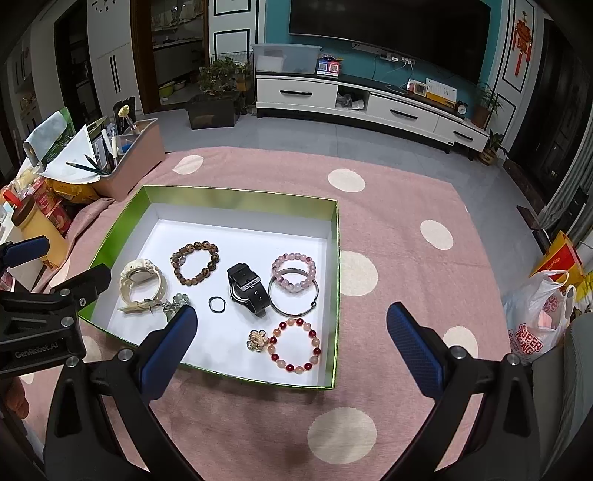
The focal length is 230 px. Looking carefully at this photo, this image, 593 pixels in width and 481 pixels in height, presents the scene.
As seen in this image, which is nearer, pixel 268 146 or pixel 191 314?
pixel 191 314

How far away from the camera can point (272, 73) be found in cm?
132.0

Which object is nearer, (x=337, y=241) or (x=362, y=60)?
(x=337, y=241)

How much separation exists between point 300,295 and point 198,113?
171.1cm

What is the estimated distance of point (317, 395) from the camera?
0.19 meters

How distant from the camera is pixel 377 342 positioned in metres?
0.23

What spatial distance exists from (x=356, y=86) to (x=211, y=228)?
1578mm

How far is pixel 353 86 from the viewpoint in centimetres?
131.8

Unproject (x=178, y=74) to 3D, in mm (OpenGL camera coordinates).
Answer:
(-1628, 2357, -2287)

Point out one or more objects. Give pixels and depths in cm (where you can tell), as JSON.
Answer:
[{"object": "small gold charm", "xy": [258, 339], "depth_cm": 21.4}, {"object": "pink bead bracelet", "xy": [295, 272]}, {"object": "pink dotted cloth", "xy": [400, 229], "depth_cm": 34.2}, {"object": "thin metal bangle", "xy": [293, 296]}, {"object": "small dark ring", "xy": [217, 305]}, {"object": "black watch", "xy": [247, 291], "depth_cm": 20.1}]

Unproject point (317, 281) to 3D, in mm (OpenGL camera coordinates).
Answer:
(29, -50, -277)

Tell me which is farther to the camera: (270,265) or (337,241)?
(270,265)

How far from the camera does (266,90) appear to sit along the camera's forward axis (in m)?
1.42

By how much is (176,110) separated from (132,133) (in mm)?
2107

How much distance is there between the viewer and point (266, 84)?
1378mm

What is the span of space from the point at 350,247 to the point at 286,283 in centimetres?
11.2

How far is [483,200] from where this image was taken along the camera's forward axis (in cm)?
121.6

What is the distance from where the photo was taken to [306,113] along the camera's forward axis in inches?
62.18
